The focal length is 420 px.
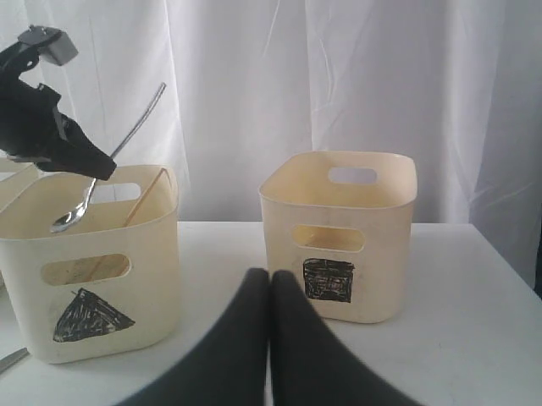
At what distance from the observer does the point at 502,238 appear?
2.530 feet

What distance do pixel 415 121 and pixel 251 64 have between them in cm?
30.9

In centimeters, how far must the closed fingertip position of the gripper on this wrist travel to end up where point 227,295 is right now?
45.4

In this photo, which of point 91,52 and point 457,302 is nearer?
point 457,302

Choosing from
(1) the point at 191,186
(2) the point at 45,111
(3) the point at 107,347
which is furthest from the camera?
(1) the point at 191,186

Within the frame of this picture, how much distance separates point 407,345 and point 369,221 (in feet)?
0.463

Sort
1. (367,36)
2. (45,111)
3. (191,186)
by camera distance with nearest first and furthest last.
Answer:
(45,111), (367,36), (191,186)

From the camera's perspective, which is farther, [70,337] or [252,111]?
[252,111]

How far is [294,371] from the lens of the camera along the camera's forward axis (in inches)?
2.72

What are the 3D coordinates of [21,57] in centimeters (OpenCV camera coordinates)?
(-21.2, -11.1, 36.0)

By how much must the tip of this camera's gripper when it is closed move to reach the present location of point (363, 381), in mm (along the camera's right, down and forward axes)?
(15, -1, -54)

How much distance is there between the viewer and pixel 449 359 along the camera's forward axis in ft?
1.371

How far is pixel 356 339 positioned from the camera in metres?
0.456

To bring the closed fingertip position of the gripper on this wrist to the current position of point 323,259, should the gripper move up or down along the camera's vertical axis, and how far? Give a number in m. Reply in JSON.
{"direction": "down", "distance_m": 0.047}

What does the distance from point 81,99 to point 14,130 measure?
0.515 m

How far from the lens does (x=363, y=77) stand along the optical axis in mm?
726

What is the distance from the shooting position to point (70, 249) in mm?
378

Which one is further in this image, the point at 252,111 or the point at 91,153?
the point at 252,111

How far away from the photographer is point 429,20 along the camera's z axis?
26.85 inches

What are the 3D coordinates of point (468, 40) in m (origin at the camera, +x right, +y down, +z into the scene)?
(0.316, -0.234, 0.669)

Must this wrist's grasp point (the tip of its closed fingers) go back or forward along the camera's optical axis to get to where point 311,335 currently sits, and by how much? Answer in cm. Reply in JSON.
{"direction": "back", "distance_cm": 3.8}

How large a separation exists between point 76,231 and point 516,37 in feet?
2.364

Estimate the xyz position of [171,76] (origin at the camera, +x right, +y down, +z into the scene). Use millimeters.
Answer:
(-183, -206, 779)

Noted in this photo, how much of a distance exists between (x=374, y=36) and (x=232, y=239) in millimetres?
419

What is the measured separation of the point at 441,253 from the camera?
628 mm

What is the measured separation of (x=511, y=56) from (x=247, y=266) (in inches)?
20.69

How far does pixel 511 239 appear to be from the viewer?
30.24 inches
